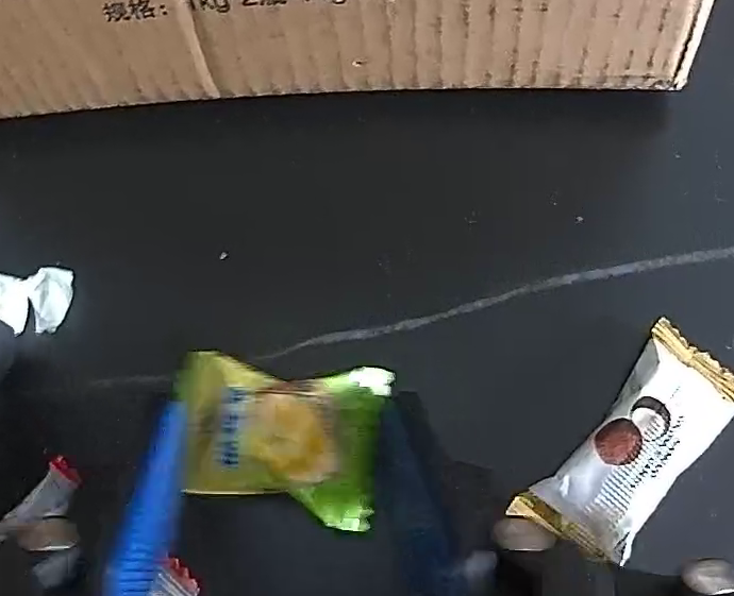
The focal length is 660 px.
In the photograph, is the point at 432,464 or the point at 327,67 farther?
the point at 327,67

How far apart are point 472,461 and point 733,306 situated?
71 mm

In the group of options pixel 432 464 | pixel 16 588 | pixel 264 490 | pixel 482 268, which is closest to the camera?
pixel 16 588

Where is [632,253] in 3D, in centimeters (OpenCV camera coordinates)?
(6.2, -0.9, 14.5)

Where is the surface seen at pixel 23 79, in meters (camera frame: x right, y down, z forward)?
(-0.094, -0.060, 0.155)

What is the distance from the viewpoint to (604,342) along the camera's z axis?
13.6 centimetres

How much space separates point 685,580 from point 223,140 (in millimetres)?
147

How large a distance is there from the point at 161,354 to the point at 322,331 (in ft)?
0.121

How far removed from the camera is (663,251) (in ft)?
0.474

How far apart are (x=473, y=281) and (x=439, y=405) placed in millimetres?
30

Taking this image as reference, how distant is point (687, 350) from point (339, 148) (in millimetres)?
98

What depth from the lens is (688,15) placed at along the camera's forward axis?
0.134m

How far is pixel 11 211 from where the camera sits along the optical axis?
16.4cm

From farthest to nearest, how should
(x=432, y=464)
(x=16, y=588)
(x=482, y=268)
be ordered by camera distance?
(x=482, y=268) → (x=432, y=464) → (x=16, y=588)

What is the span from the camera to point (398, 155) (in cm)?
16.2

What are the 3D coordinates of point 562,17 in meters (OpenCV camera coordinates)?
(0.047, -0.064, 0.138)

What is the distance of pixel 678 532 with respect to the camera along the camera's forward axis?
0.116m

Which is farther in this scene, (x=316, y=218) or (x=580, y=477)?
(x=316, y=218)

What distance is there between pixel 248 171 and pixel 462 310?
6.5 cm

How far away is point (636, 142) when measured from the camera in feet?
0.521

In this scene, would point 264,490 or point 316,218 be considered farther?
point 316,218

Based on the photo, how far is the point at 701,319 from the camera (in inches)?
5.36

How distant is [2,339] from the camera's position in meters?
0.136
